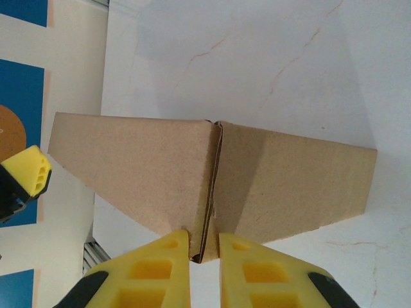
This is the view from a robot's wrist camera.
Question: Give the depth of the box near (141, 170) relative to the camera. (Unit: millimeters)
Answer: 120mm

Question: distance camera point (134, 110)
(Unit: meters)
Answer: 0.511m

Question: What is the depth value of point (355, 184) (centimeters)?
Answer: 16.9cm

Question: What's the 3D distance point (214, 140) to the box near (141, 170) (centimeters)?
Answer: 4.8cm

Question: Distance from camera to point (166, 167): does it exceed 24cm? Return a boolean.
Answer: false

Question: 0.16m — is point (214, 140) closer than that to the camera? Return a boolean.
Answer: true

